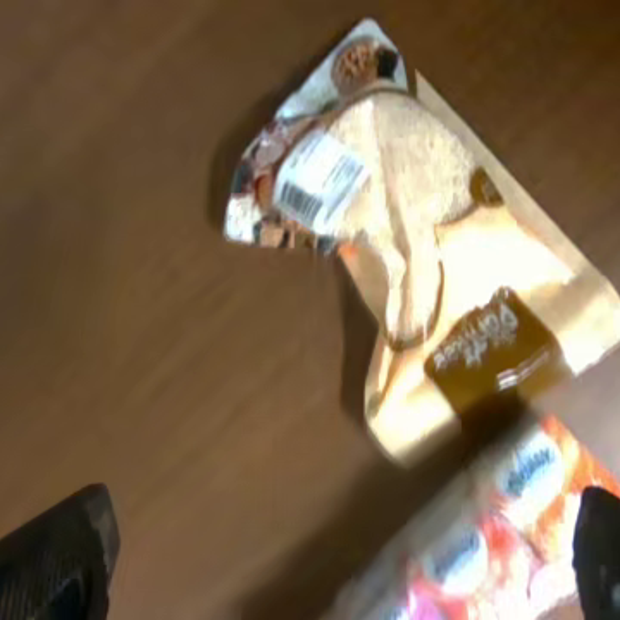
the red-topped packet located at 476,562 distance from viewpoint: 264 millimeters
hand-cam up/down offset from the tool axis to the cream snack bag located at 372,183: 9 millimeters up
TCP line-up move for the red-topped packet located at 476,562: 61 millimeters to the right, 148 millimeters down
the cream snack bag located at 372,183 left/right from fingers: 12 millimeters to the right
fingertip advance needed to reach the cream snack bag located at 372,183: 224 millimeters
